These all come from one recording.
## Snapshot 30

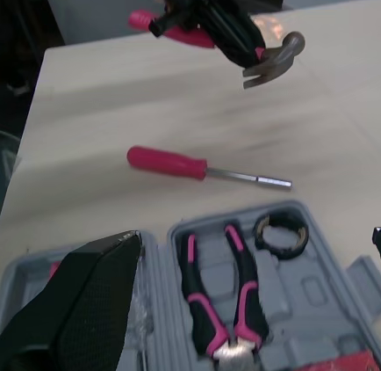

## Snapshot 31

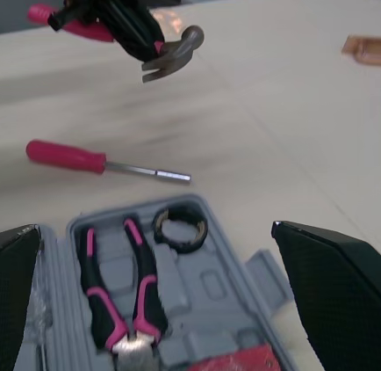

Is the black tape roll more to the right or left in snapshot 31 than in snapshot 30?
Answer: left
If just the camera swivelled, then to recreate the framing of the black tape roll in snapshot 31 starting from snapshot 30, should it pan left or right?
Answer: right
